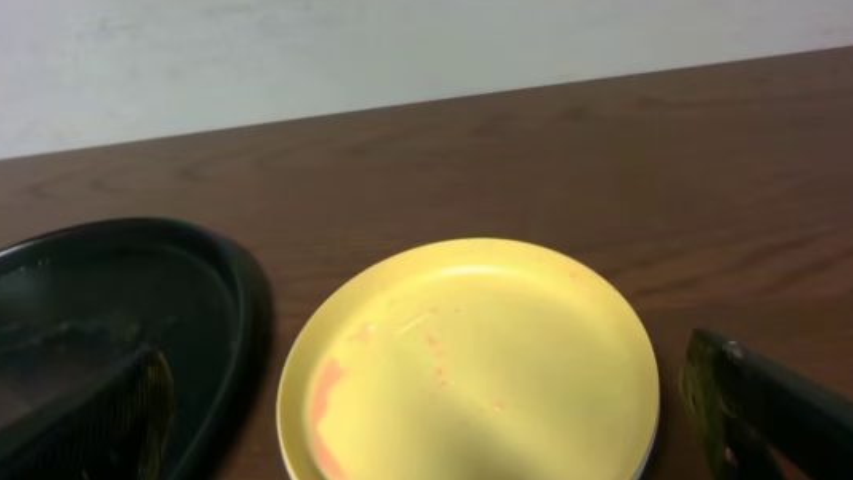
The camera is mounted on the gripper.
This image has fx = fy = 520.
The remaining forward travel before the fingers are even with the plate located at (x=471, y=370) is 0.14m.
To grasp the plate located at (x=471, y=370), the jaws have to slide right.
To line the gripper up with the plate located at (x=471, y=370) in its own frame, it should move 0.03m to the right and 0.13m down.
